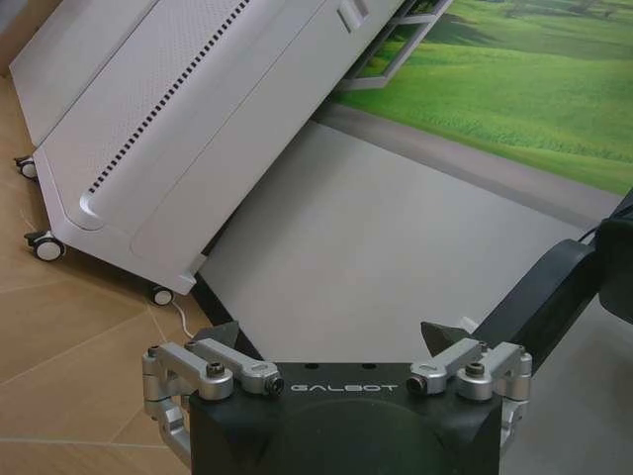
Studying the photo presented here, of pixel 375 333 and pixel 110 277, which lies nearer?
pixel 375 333

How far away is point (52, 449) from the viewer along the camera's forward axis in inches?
16.97

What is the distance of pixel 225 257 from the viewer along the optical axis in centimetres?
122.2

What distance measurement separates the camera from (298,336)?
94.3 centimetres

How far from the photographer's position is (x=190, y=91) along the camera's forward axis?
0.760m

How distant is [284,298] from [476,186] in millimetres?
540

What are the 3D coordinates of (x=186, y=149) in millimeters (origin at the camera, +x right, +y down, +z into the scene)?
(-262, -191, 807)

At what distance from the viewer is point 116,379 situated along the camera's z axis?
0.609m

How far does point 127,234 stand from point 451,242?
691mm

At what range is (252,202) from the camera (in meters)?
1.265

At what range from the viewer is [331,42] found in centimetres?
89.1

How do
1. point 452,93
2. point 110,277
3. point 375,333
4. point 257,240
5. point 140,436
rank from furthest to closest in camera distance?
point 257,240 > point 452,93 > point 110,277 > point 375,333 > point 140,436

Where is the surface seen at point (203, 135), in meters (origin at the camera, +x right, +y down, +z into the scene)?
(-0.229, -0.224, 0.814)

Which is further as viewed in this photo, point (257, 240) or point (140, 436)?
point (257, 240)

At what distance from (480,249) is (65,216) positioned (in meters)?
0.831

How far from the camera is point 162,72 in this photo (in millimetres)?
818

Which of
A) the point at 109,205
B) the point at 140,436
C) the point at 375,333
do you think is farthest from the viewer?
the point at 375,333

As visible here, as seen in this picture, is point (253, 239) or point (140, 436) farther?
point (253, 239)

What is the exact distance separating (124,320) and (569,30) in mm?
1196

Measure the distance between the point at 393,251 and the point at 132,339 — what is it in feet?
1.914

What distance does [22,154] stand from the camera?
120.5cm

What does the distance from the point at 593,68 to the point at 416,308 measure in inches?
25.38

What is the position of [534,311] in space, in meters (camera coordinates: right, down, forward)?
(0.264, 0.083, 0.456)
